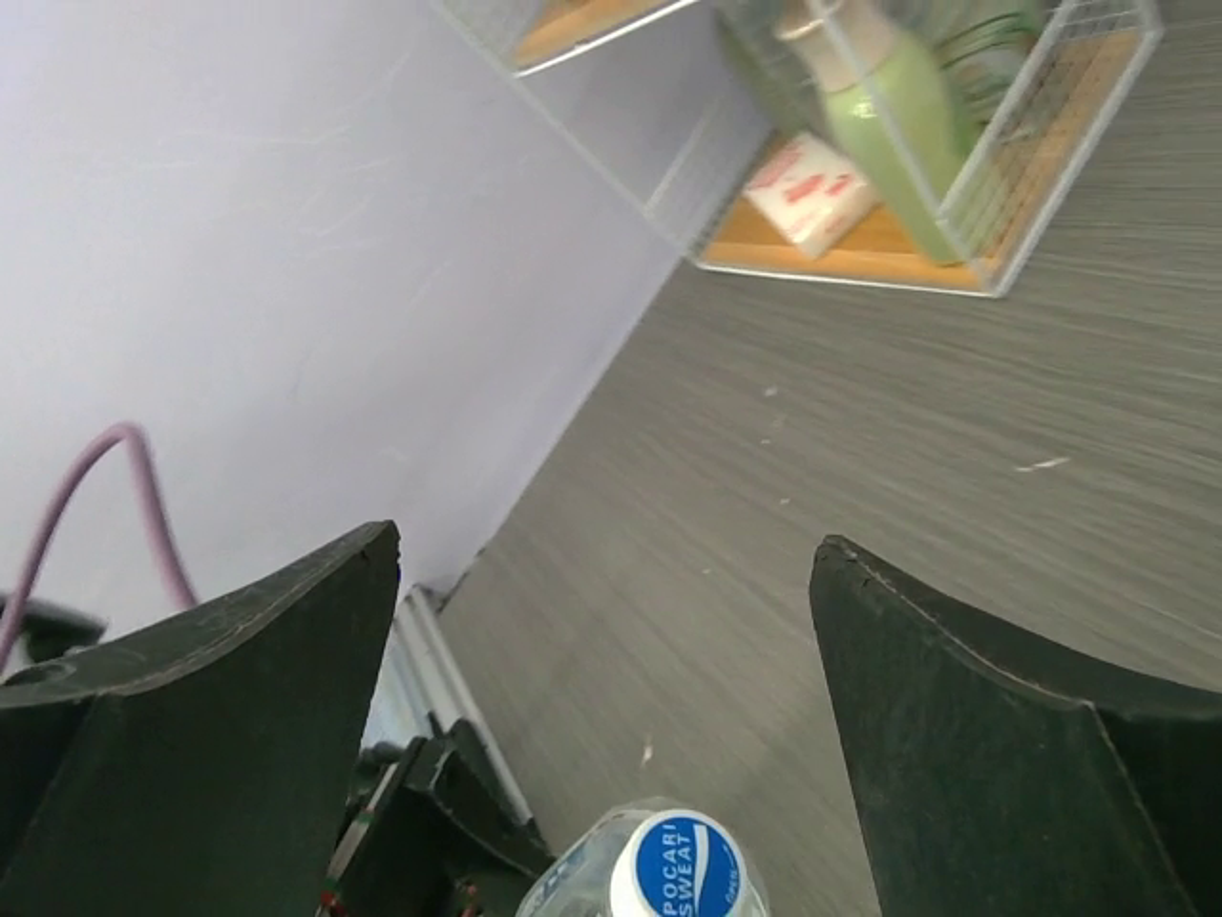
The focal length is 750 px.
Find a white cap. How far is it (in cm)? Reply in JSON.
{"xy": [680, 868], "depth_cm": 17.1}
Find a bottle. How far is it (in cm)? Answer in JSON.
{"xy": [936, 125], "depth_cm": 40.1}
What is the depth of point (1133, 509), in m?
0.345
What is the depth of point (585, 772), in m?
0.513
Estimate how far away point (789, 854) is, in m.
0.387
